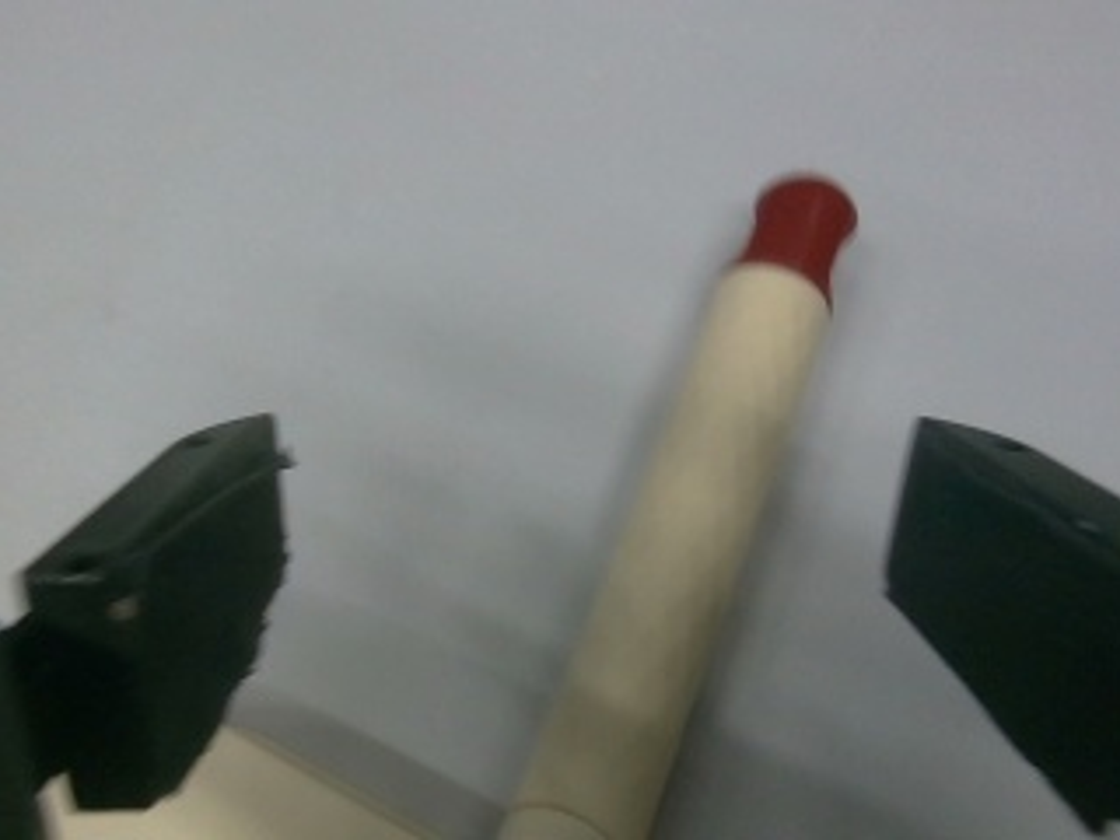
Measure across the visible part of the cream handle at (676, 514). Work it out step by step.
Physical size ≈ 2.2 cm
Edge pixels: (634, 498), (751, 544)
Size in the image = sqrt((751 - 634)^2 + (544 - 498)^2) = 126 px
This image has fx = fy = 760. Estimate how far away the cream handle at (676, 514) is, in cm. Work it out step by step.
Distance = focal length * physical size / size in the image = 760 * 2.2 / 126 = 13.3 cm
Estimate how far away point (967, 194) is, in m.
0.185
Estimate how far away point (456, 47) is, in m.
0.218
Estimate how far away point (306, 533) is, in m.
0.150
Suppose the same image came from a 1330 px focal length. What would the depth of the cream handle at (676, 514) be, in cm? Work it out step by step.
Distance = focal length * physical size / size in the image = 1330 * 2.2 / 126 = 23.2 cm
